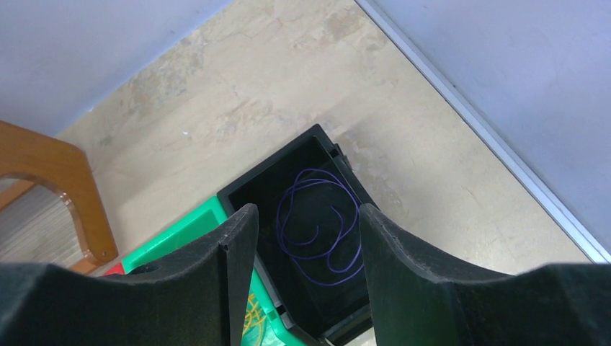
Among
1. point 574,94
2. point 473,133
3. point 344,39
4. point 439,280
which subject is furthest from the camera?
point 344,39

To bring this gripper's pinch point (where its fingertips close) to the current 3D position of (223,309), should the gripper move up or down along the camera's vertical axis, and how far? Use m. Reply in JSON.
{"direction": "down", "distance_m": 0.023}

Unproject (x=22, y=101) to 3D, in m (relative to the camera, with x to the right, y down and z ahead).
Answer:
(-0.397, -0.106, 0.426)

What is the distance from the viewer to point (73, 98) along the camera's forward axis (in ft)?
1.517

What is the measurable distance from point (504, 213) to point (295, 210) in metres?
0.217

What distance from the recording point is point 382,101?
14.49 inches

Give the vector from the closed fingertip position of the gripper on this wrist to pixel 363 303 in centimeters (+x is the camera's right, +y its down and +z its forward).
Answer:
(5.3, 10.8, 15.8)

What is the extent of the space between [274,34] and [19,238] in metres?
0.475

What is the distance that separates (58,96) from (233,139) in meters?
0.276

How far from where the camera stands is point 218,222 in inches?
11.67

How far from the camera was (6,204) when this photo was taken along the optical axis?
464 mm

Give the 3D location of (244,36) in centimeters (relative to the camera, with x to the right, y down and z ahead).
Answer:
(-9.4, -20.0, 44.0)

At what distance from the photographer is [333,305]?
325mm

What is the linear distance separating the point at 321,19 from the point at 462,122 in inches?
8.91

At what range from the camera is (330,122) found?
0.378 metres

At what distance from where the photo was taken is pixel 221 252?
0.089m

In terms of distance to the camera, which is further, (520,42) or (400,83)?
(400,83)

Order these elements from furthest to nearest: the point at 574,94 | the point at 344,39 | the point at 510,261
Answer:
the point at 344,39, the point at 510,261, the point at 574,94

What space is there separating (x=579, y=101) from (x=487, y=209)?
0.120 metres

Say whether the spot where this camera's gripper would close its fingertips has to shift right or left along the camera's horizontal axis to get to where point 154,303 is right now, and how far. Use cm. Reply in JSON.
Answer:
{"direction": "left", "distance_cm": 2.5}

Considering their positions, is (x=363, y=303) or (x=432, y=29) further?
(x=432, y=29)

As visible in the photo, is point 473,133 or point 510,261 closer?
point 510,261

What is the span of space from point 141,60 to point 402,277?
0.522 metres

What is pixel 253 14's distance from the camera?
446 mm

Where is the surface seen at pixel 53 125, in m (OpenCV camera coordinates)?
(-0.400, -0.081, 0.479)

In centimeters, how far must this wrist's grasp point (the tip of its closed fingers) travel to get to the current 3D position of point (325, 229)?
20.1

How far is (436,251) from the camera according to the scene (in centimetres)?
8.9
